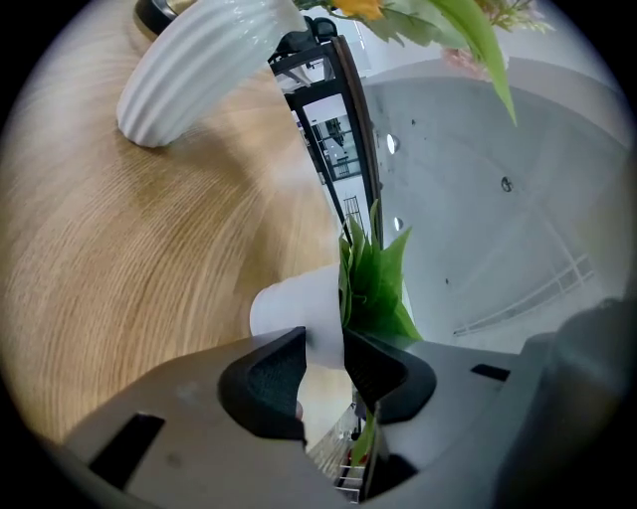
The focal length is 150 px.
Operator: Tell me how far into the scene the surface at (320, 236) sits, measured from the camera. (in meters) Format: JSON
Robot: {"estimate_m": 0.45}
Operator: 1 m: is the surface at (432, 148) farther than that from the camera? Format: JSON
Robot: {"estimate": true}
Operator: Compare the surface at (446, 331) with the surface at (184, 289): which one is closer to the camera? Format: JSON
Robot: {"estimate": "surface at (184, 289)"}
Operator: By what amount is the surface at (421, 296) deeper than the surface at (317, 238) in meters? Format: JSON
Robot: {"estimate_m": 3.98}
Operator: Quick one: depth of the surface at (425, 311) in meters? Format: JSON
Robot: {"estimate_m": 4.09}
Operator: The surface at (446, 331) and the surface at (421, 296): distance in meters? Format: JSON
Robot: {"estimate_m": 1.37}
